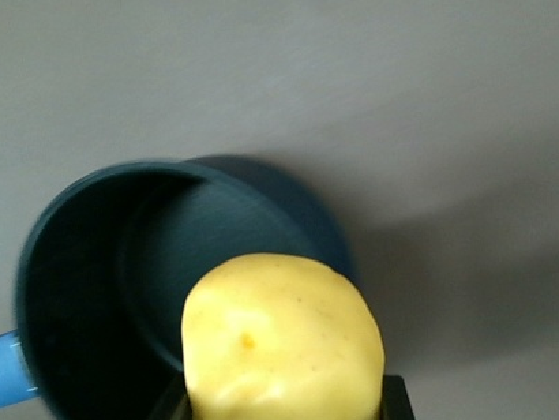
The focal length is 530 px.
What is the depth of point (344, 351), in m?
0.137
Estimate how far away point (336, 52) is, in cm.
29.2
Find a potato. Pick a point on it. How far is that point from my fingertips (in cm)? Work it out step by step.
Where the fingertips would meet: at (291, 401), depth ≈ 16.4 cm
Potato: at (282, 337), depth ≈ 13.5 cm
Forward = object depth − fingertip depth = 13.5 − 16.4 = -2.9 cm
Right of the fingertips ≈ 0.0 cm
Down from the fingertips ≈ -2.7 cm
Total distance = √(forward² + right² + down²) = √((-2.9)² + 0.0² + (-2.7)²) = 4.0 cm
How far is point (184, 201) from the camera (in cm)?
31.5
